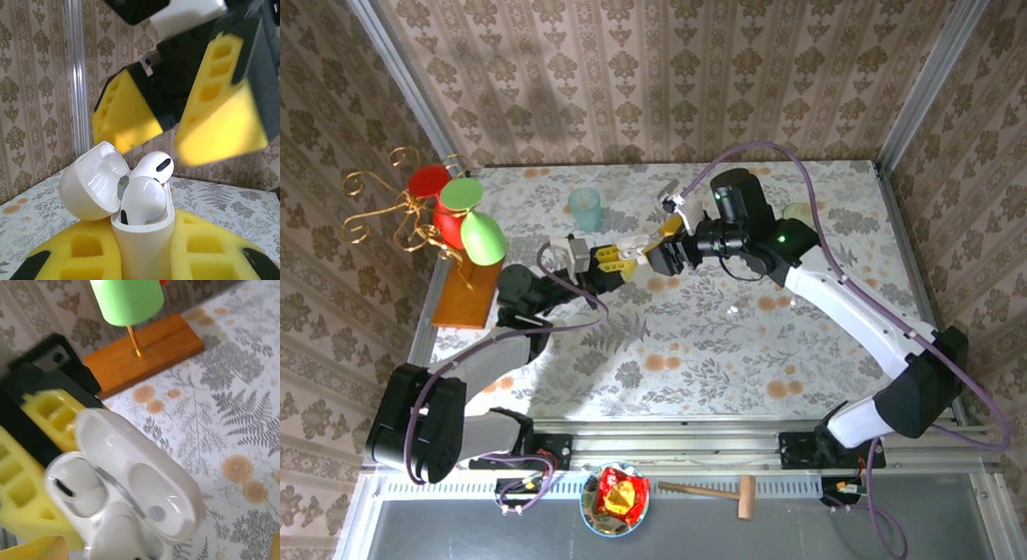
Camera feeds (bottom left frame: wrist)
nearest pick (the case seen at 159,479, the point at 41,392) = case seen at 159,479
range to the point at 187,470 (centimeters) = 43.8
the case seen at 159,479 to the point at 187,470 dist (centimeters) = 34.8
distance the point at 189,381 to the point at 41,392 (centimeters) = 40.8
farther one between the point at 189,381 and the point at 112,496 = point at 189,381
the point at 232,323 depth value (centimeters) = 59.2
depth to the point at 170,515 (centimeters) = 9.9
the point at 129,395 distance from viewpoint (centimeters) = 56.2
